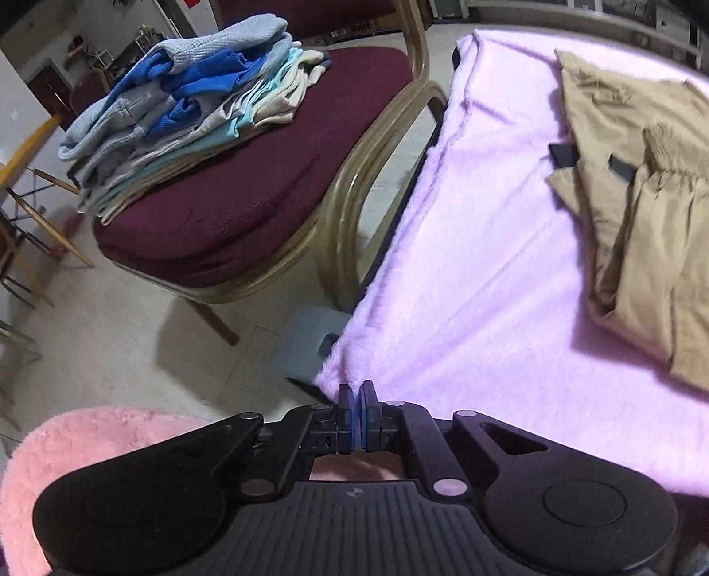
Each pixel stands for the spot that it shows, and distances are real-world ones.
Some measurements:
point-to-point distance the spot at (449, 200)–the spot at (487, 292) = 0.071 meters
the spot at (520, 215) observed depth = 0.173 meters
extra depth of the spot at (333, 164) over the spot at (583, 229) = 0.054 meters
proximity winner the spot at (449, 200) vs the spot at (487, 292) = the spot at (487, 292)
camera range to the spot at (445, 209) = 0.192 meters
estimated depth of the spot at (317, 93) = 0.237 meters
